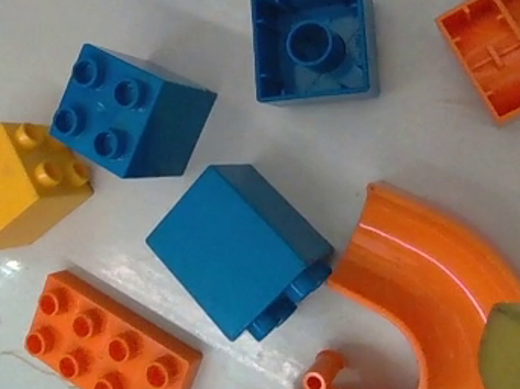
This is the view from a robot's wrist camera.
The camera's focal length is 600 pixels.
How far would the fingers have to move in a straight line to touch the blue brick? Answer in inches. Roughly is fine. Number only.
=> 3
